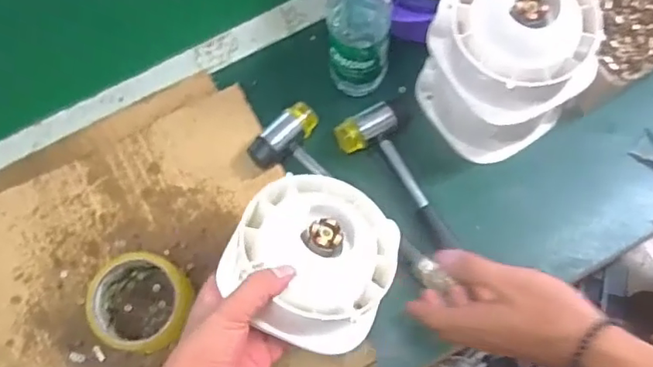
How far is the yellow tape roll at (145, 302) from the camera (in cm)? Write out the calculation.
Opposite edges: (84, 302), (193, 302)
Actual span ~ 10.5 cm
Span in pixels = 193 - 84 = 109 px
Focal length ~ 560 px
Distance = focal length * actual span / span in pixels = 560 * 10.5 / 109 = 53.9 cm
